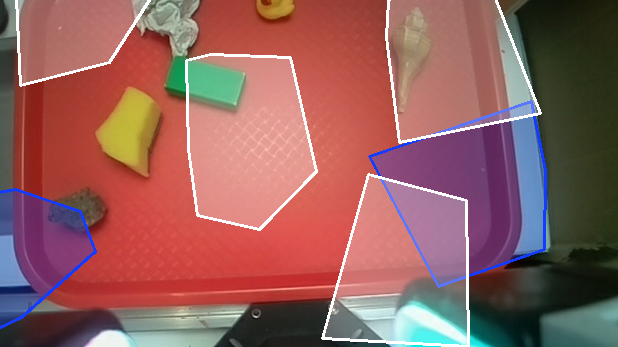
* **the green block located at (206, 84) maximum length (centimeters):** 6
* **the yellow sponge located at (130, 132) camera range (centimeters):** 27
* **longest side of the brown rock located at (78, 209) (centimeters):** 4
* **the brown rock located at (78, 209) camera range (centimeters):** 28
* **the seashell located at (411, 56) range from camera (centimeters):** 29
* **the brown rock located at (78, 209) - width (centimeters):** 3
